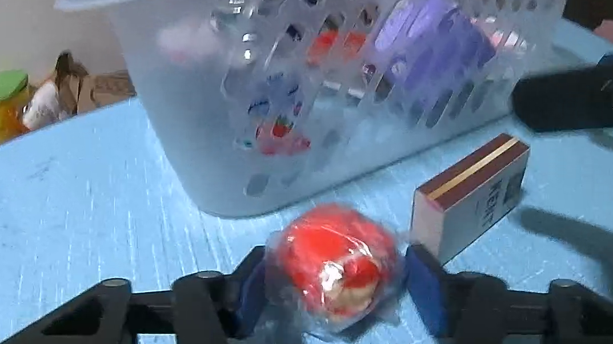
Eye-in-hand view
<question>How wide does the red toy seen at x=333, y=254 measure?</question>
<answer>3.9 centimetres</answer>
